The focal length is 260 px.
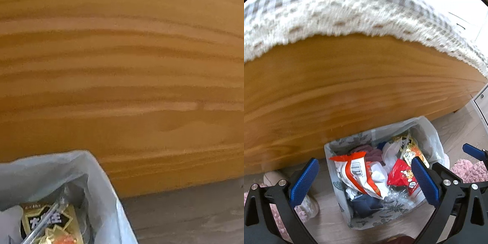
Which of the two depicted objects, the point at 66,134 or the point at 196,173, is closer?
the point at 66,134

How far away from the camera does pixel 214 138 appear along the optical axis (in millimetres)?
317

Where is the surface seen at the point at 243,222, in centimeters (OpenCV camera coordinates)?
(27.9, 18.7, 48.9)

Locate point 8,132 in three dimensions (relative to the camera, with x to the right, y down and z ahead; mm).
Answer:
(-93, 7, 199)

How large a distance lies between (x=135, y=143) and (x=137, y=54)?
4.44 inches

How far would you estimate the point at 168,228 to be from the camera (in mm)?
433

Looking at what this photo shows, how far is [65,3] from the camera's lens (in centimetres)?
13.8

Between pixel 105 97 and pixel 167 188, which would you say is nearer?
pixel 105 97

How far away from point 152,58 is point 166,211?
0.34 metres

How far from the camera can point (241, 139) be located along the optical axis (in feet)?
1.13

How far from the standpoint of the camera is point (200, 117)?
0.27 meters

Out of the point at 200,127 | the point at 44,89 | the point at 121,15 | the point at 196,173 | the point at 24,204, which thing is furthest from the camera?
the point at 196,173

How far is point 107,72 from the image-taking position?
0.620 feet

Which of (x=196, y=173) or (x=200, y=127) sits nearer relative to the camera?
(x=200, y=127)

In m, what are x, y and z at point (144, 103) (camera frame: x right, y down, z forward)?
(0.020, -0.016, 0.228)

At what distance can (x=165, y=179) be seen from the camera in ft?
1.21

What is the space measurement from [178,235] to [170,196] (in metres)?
0.08

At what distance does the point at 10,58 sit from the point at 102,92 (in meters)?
0.08

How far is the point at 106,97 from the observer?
0.684ft

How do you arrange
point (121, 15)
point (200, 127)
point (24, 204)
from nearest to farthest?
point (121, 15)
point (24, 204)
point (200, 127)

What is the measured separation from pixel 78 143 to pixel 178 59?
0.12 metres

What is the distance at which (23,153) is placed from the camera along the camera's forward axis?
0.22m

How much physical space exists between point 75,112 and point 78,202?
0.10 metres
